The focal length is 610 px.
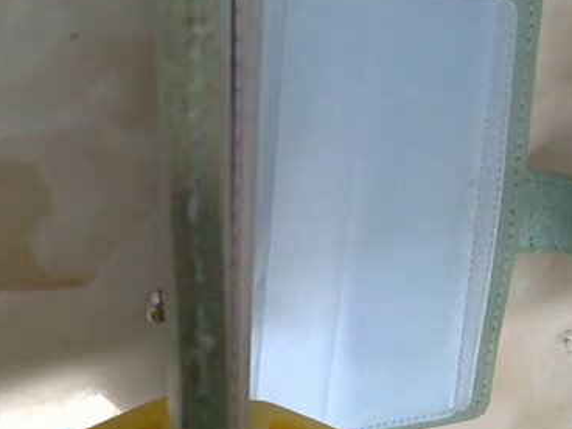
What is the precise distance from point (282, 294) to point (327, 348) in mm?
18

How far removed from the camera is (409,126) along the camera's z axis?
0.134 m

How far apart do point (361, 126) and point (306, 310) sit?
0.131 ft

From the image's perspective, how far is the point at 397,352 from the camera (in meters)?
0.145

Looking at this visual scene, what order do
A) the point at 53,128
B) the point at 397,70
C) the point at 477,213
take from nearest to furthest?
the point at 53,128 < the point at 397,70 < the point at 477,213

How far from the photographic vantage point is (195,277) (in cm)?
5.5

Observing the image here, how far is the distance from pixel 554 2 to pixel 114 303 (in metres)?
0.123

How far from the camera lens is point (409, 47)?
131 millimetres

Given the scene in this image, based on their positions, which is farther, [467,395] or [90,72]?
[467,395]

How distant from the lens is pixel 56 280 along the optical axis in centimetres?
10.6

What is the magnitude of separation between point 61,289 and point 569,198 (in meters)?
0.129

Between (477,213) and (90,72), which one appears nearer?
(90,72)

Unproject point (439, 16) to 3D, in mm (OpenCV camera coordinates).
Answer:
(32, -42, 134)

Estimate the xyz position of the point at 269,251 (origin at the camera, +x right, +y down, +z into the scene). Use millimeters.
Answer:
(-4, 7, 125)

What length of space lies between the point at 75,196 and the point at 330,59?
0.056m

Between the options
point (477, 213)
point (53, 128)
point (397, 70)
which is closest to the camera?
point (53, 128)

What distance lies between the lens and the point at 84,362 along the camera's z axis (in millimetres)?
111

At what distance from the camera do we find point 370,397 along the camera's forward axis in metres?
0.145

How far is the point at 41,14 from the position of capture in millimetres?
97

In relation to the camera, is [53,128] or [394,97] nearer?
[53,128]

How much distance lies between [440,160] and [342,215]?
0.027 metres

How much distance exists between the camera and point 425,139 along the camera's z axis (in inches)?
5.36

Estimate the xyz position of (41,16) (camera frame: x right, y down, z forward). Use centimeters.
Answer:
(-4.1, -3.3, 9.7)
